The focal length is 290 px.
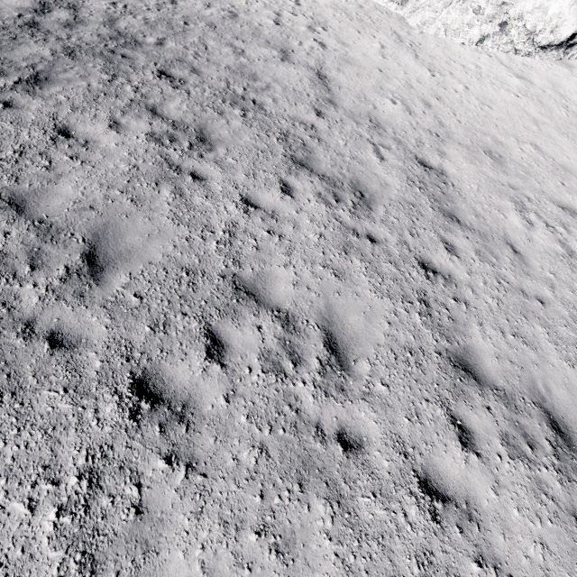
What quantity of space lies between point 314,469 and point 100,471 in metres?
2.52

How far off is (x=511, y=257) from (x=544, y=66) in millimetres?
13470

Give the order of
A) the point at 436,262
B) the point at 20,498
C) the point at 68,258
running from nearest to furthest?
1. the point at 20,498
2. the point at 68,258
3. the point at 436,262

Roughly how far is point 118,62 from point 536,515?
537 inches

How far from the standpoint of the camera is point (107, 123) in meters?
6.53

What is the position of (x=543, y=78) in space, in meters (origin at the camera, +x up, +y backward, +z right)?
(9.52, -13.10, 11.57)

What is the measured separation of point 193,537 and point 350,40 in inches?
728

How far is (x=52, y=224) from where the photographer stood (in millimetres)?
4711

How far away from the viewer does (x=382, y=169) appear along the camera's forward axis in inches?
318

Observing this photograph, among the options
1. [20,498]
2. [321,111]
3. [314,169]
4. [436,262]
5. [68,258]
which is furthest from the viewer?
[321,111]

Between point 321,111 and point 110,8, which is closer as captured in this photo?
point 321,111

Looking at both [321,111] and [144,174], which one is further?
[321,111]

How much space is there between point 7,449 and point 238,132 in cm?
753

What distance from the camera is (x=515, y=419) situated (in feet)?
16.1

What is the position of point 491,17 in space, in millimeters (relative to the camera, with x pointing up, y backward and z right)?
(12736, -13562, 9557)

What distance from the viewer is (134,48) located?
9.10 metres

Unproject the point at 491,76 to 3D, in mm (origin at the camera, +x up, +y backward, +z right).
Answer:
(9602, -13047, 9194)

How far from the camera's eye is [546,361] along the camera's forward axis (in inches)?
224

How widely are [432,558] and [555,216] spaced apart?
369 inches

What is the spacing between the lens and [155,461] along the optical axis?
338 centimetres

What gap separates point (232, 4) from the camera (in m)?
14.5

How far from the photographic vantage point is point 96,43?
8711 mm

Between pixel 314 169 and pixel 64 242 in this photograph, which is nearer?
pixel 64 242
